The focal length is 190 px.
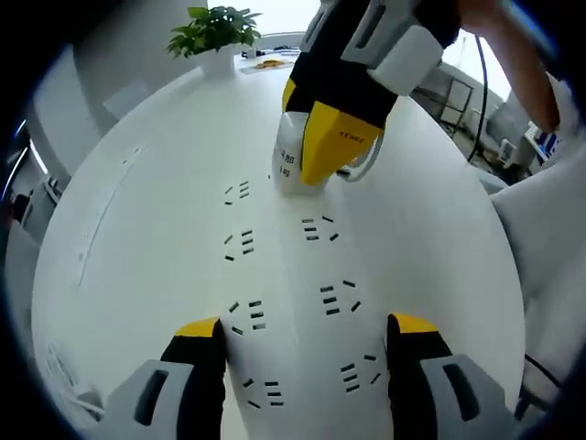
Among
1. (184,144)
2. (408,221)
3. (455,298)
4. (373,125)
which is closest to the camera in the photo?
(373,125)

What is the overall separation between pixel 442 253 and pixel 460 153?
0.224 metres

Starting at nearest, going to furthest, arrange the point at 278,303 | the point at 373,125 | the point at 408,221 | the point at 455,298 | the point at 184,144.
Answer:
the point at 373,125 → the point at 278,303 → the point at 455,298 → the point at 408,221 → the point at 184,144

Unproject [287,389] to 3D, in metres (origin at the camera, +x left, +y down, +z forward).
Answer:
(0.007, 0.079, 0.072)

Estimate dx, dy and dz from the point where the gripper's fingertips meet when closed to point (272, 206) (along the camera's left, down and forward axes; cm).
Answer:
(1.8, -6.6, 1.0)

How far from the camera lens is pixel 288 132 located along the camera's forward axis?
0.102 meters

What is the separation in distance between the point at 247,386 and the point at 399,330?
85 millimetres

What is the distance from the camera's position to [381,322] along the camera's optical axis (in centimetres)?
10.1

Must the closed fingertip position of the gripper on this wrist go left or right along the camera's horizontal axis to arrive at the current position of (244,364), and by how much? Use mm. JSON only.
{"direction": "left", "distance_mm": 28}

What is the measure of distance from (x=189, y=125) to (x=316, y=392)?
411 millimetres

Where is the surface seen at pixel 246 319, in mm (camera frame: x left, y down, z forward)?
(30, 49, 95)

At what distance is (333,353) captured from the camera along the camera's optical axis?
84 mm

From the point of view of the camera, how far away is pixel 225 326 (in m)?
0.094

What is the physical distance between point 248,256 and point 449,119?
2.845 meters

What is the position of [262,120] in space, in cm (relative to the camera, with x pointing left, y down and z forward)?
(6.0, -16.7, 26.0)

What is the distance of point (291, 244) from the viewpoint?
0.115m

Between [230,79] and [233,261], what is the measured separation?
25.10 inches

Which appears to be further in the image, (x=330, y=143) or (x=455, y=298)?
(x=455, y=298)

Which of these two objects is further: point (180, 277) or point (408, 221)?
point (408, 221)

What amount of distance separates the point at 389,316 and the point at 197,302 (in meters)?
0.137

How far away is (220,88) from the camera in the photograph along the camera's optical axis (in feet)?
1.319

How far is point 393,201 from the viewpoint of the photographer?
17.2 centimetres

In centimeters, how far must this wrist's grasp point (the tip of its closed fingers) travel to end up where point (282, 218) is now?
5.8

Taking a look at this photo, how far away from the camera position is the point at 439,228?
0.154 metres

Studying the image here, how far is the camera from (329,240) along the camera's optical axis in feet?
0.386

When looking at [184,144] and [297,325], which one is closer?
[297,325]

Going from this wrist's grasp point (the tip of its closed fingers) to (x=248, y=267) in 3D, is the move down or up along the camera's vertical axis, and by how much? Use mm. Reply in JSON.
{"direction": "up", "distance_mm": 28}
